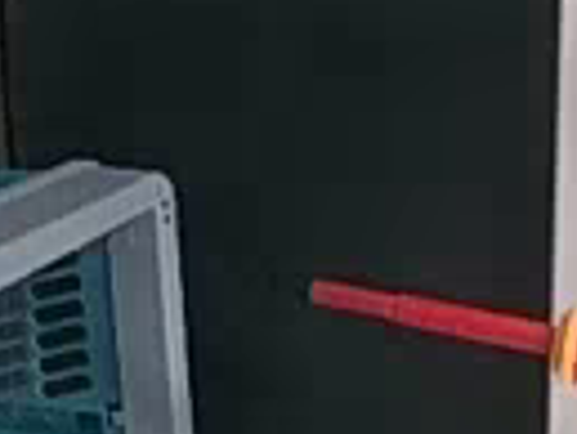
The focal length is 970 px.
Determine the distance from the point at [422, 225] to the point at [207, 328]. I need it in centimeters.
11.9 centimeters.
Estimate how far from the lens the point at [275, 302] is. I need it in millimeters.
454 millimeters.
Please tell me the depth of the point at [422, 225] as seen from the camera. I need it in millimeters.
415 millimeters.
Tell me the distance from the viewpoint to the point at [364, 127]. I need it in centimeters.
41.4 centimeters.
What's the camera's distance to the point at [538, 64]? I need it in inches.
14.8 inches.
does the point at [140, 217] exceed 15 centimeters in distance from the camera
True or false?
True.
